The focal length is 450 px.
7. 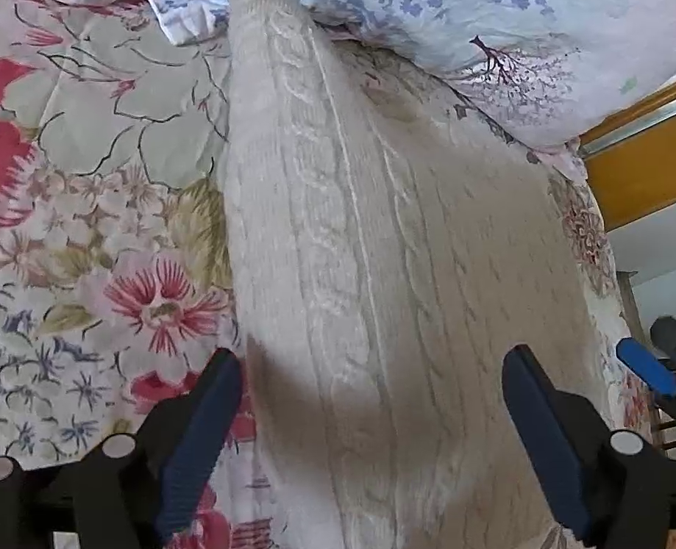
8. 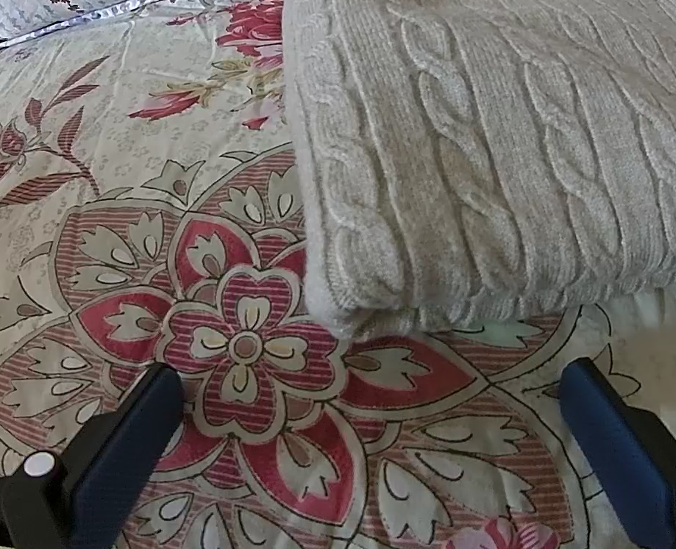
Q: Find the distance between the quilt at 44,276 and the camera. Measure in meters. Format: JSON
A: {"result_m": 0.132}
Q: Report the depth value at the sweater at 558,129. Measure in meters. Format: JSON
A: {"result_m": 0.095}
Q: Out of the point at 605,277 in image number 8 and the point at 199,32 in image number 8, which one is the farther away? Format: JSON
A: {"result": "point at 199,32 in image number 8"}
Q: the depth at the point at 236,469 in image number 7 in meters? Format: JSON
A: {"result_m": 0.134}
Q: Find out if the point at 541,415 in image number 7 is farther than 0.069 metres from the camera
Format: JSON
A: {"result": true}
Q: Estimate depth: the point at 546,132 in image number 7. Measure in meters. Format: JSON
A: {"result_m": 0.375}
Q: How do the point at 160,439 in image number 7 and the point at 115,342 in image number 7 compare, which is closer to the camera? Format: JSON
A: {"result": "point at 160,439 in image number 7"}
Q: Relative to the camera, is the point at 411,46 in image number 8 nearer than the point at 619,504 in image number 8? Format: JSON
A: {"result": false}
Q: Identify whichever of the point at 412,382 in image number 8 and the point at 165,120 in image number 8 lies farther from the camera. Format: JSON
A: {"result": "point at 165,120 in image number 8"}
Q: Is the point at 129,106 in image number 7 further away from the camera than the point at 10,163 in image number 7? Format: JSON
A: {"result": true}
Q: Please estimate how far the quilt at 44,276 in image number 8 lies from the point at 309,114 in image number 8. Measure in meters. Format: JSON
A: {"result_m": 0.105}
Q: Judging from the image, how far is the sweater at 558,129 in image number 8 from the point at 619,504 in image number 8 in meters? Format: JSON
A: {"result_m": 0.085}
